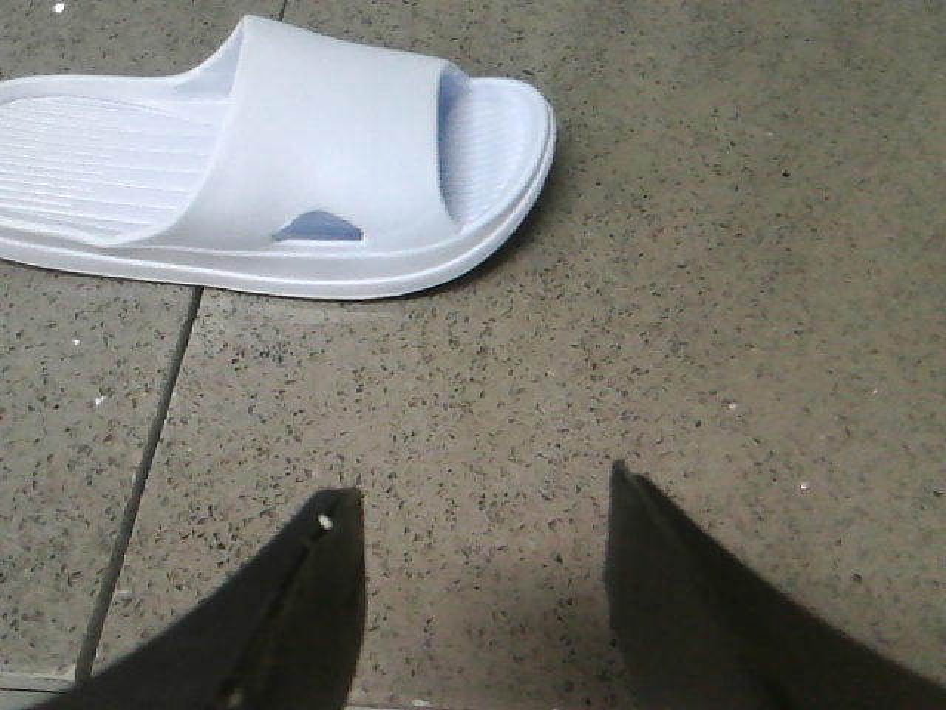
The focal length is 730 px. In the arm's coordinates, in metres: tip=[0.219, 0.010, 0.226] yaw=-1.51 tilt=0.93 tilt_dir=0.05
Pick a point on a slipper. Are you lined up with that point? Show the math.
Slipper: pixel (311, 166)
Spot straight below the gripper: (484, 660)
Offset right in the picture ≈ -0.056 m
Offset up in the picture ≈ 0.150 m
Picture right, in the arm's axes = (cos(yaw), sin(yaw)) = (cos(-1.51), sin(-1.51)) = (0.061, -0.998)
Picture up, in the arm's axes = (-sin(yaw), cos(yaw)) = (0.998, 0.061)
Move = offset right * picture right + offset up * picture up = -0.056 * (0.061, -0.998) + 0.150 * (0.998, 0.061) = (0.146, 0.065) m
New position = tip + move = (0.219, 0.010) + (0.146, 0.065) = (0.365, 0.075) m
Distance to move = sqrt(0.146^2 + 0.065^2) = 0.160 m
Lined up (within 0.02 m)? 0.160 >= 0.02, so no
